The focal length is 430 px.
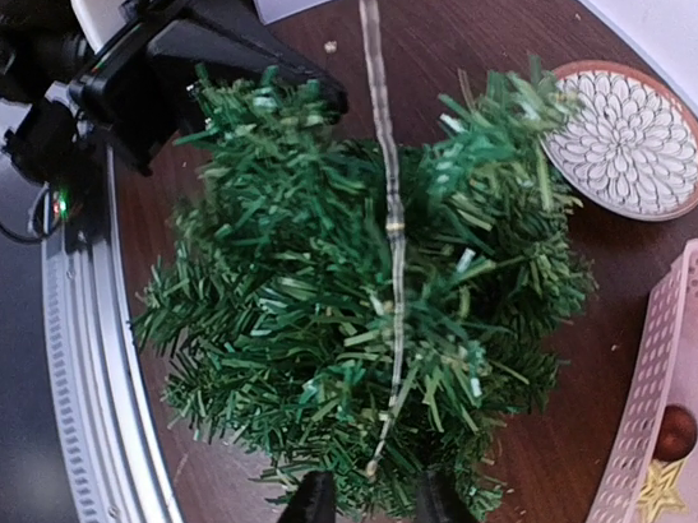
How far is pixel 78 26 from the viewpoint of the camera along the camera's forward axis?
0.575 ft

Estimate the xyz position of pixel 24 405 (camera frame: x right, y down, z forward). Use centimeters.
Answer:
(-38.2, 16.7, 39.1)

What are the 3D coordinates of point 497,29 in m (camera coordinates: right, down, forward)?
(0.192, -0.307, 0.493)

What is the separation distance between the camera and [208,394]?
156 millimetres

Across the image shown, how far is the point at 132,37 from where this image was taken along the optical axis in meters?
0.15

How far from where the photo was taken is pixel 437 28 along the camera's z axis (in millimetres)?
507

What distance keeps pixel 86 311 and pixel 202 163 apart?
215 millimetres

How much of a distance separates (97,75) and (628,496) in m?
0.38

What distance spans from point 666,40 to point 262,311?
0.61m

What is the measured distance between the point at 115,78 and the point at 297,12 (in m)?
0.52

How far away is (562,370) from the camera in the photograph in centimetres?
32.5

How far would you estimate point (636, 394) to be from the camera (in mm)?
288

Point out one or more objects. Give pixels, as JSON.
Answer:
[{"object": "thin wire", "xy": [396, 232]}]

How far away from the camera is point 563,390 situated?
318 millimetres

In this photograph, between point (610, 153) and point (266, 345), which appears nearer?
point (266, 345)

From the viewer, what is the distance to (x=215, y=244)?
5.21 inches

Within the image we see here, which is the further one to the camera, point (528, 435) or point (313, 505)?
point (528, 435)

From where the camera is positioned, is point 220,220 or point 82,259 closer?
point 220,220
